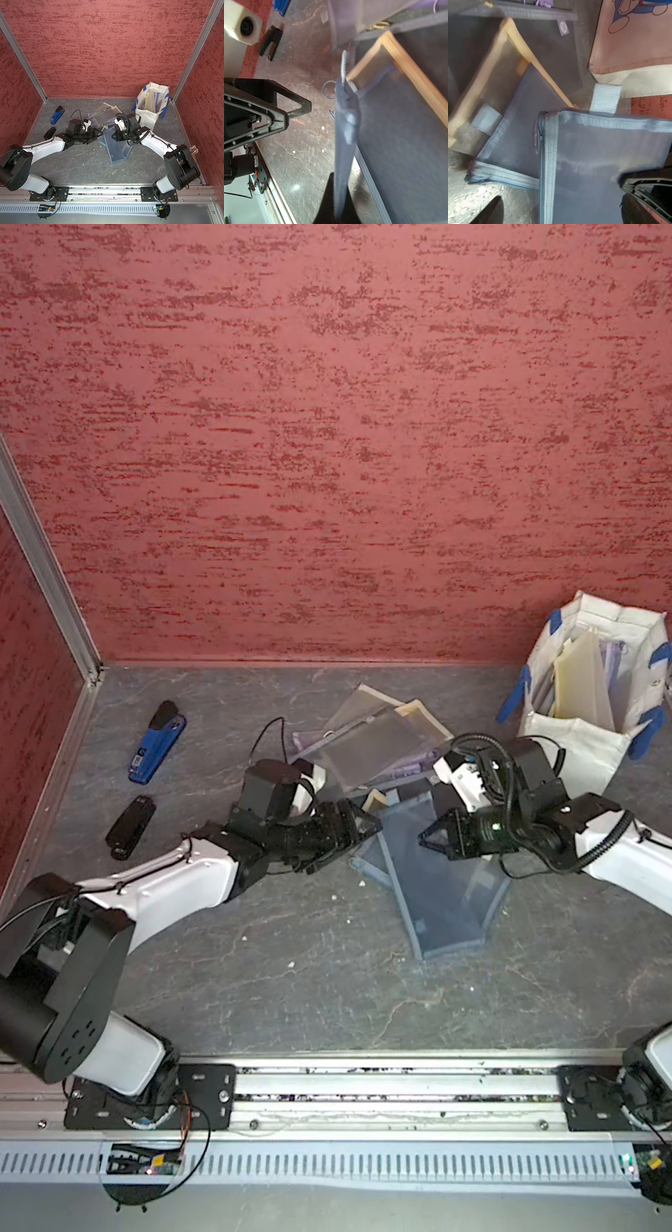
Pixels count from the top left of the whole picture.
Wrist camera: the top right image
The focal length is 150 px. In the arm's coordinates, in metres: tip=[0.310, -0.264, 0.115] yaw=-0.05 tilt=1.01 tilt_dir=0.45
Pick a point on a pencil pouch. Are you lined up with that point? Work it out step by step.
Pencil pouch: pixel (595, 169)
Where the gripper would land if lowered vertically: (492, 170)
Offset right in the picture ≈ 0.056 m
Offset up in the picture ≈ 0.001 m
Picture right, in the arm's axes = (cos(yaw), sin(yaw)) = (cos(-0.05), sin(-0.05)) = (0.999, -0.050)
Picture up, in the arm's axes = (-sin(yaw), cos(yaw)) = (0.050, 0.999)
Move = offset right × picture right + offset up × picture up = 0.056 × (0.999, -0.050) + 0.001 × (0.050, 0.999) = (0.056, -0.002) m
Goal = tip + move = (0.310, -0.264) + (0.056, -0.002) = (0.366, -0.266) m
Distance to move = √(0.056² + (-0.002)²) = 0.056 m
Lined up (within 0.02 m)? 0.056 ≥ 0.02, so no
